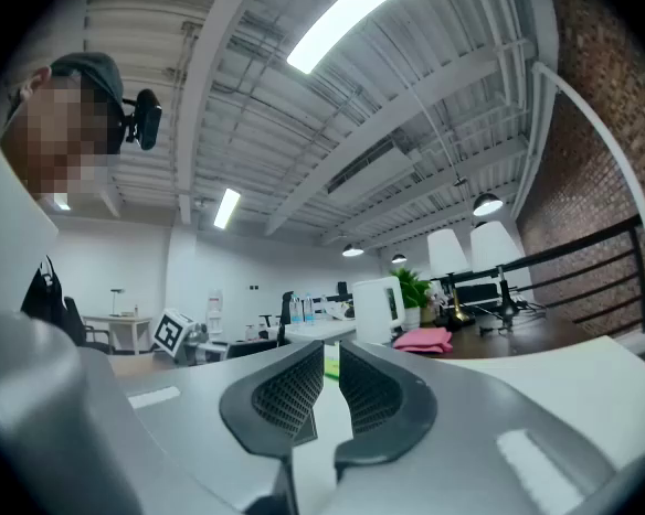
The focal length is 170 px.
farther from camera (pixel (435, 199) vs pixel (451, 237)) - Pixel (435, 199)
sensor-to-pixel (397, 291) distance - 0.54 m
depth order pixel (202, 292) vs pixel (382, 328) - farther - Pixel (202, 292)
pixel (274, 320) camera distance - 3.15 m
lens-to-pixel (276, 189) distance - 3.16 m
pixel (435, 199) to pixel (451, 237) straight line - 4.26 m
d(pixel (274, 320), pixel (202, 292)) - 1.65 m
